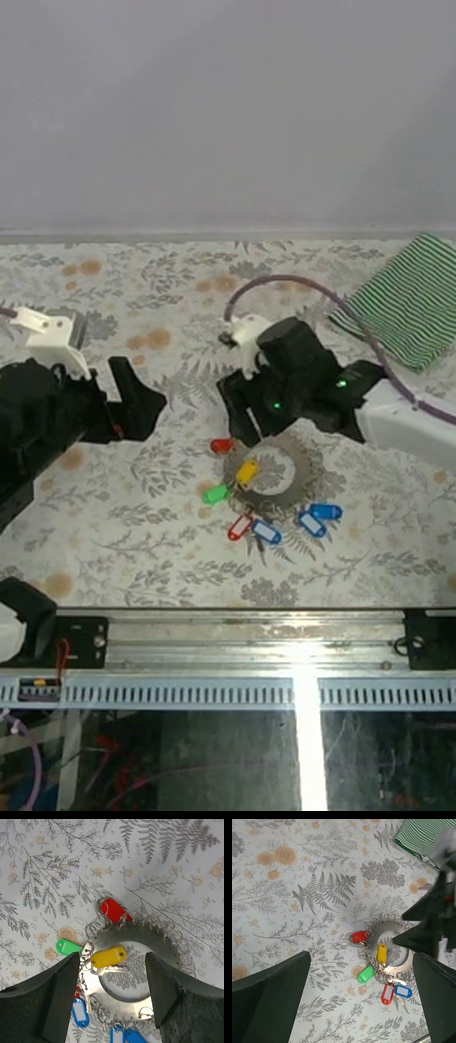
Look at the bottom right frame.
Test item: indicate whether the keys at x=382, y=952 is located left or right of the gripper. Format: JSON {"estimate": "right"}
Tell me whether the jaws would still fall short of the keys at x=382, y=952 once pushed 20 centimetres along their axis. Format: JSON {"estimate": false}
